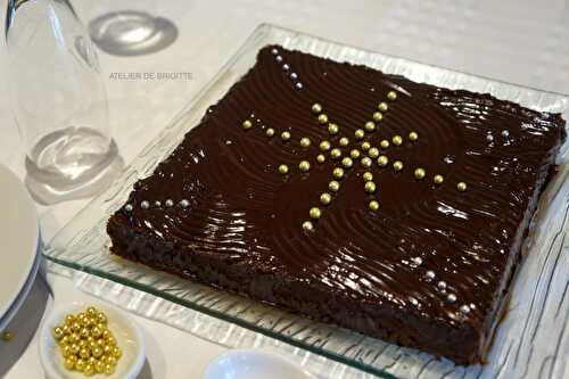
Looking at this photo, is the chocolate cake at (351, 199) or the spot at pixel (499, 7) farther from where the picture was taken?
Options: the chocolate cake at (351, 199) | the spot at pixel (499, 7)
the spot at pixel (499, 7)
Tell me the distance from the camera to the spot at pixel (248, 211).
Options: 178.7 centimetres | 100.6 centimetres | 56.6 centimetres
56.6 centimetres
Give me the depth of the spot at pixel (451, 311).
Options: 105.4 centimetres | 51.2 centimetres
51.2 centimetres
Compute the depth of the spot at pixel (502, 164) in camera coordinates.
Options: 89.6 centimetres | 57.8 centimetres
57.8 centimetres
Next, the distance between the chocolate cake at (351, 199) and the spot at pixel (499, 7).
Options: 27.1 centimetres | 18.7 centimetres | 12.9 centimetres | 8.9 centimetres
27.1 centimetres
